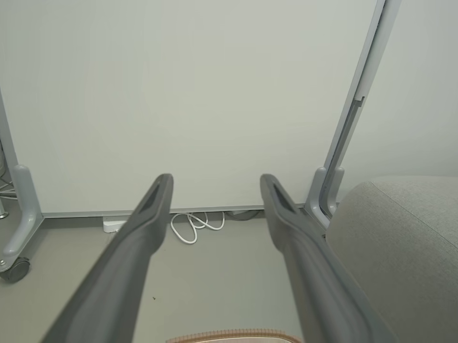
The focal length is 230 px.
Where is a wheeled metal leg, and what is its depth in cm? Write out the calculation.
Pixel: (12, 266)
Edge pixels: (13, 281), (30, 176)
Apparent size = √((30 − 13)² + (281 − 176)²) = 106 px
Physical size ≈ 27.8 cm
Distance = focal length × physical size / apparent size = 230 × 27.8 / 106 = 60.3 cm
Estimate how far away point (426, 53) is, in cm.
70.7
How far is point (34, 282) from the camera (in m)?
0.576
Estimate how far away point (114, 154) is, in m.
0.663
